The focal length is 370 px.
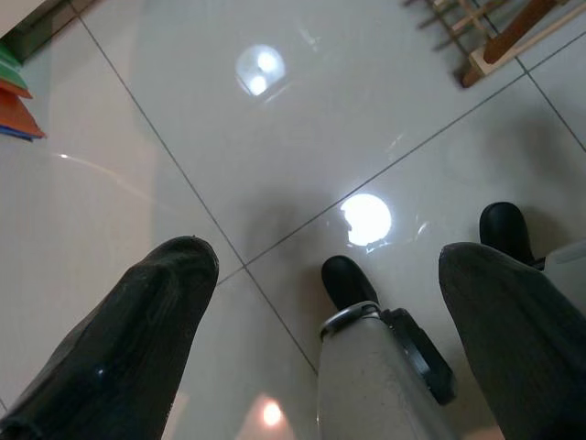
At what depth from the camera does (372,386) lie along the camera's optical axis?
0.673 feet

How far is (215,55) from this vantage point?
0.670m

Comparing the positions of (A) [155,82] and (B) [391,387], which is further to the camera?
(A) [155,82]

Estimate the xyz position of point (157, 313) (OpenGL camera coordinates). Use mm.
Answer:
(-26, -17, -67)

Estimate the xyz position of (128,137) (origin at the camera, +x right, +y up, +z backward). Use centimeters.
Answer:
(-33.1, 16.2, -69.9)

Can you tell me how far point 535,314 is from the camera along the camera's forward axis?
2.57 inches

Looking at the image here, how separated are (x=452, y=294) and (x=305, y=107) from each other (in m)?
0.604

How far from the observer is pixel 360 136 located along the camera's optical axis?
649 millimetres

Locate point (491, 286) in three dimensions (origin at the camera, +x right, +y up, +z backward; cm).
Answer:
(4.0, -1.4, -7.8)

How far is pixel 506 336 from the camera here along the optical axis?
0.234ft

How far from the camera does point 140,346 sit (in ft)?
0.202

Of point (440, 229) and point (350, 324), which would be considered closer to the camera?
point (350, 324)

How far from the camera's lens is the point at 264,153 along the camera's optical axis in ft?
2.200

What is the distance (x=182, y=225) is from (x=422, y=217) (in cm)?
44.0

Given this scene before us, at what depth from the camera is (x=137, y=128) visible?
69.7 cm

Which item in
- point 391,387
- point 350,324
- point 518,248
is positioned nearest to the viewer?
point 391,387

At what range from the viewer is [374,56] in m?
0.638

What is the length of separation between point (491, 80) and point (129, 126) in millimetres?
659

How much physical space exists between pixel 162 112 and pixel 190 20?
0.176m

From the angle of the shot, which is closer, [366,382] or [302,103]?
[366,382]

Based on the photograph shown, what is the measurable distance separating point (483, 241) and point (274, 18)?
1.767ft

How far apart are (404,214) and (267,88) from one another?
332 mm

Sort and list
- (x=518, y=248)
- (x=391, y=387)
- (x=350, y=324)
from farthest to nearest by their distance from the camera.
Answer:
(x=518, y=248), (x=350, y=324), (x=391, y=387)
